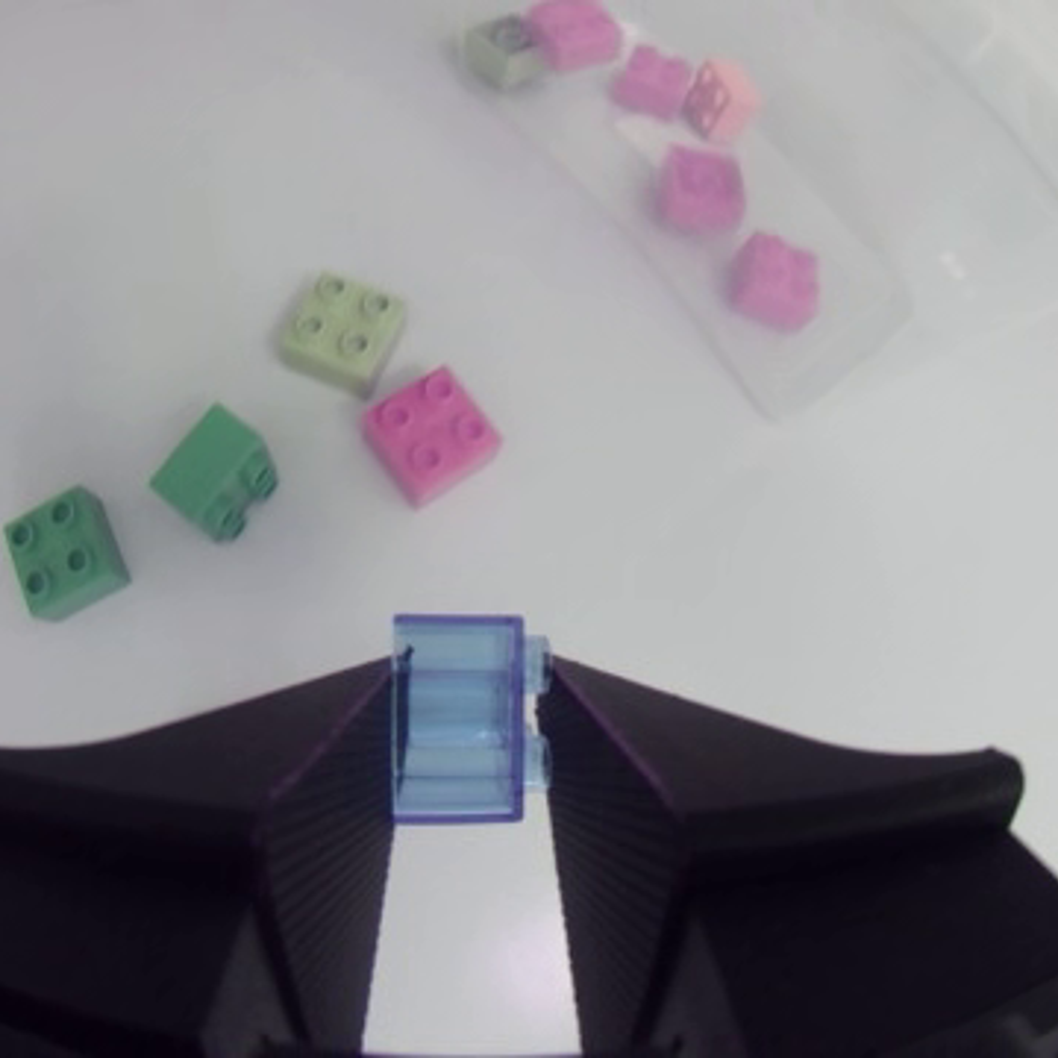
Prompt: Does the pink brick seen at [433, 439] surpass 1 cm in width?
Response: yes

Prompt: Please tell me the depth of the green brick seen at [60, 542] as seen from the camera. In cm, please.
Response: around 17.4 cm

